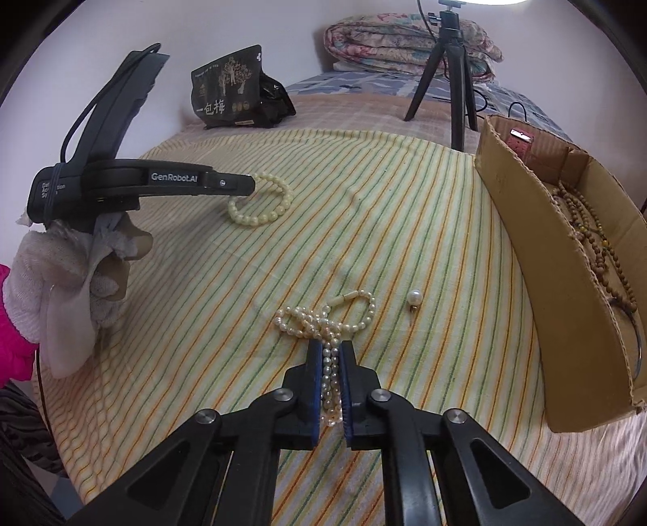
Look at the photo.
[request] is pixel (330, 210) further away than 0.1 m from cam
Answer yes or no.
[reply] yes
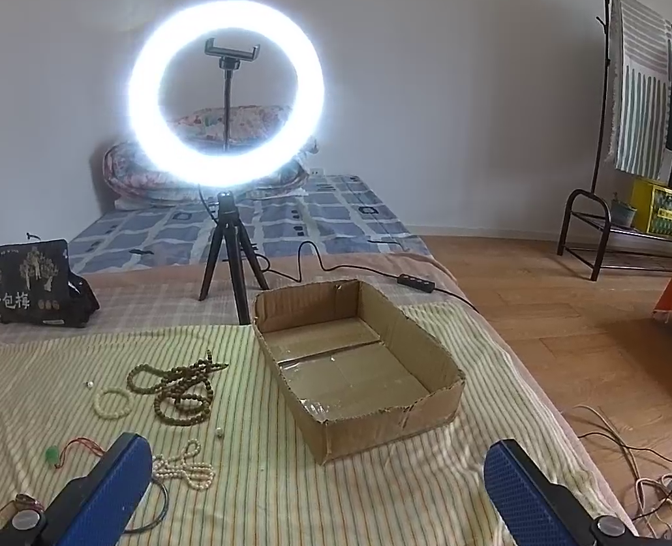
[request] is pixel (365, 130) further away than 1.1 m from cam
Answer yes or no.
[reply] yes
